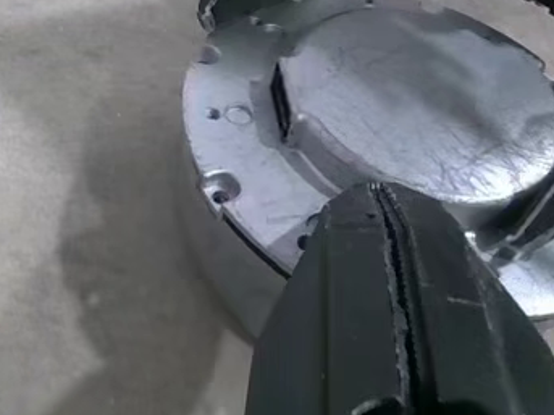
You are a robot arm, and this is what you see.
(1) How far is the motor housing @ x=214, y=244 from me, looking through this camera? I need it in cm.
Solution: 11.1 cm from the camera.
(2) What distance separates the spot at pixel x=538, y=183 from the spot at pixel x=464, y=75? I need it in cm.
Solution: Somewhere around 2.8 cm.
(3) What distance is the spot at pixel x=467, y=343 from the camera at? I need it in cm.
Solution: Depth: 6.2 cm.
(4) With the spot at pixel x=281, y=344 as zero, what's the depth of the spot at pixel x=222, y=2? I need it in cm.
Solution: Close to 6.2 cm.
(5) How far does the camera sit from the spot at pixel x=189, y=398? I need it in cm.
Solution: The spot at pixel x=189, y=398 sits about 11.5 cm away.
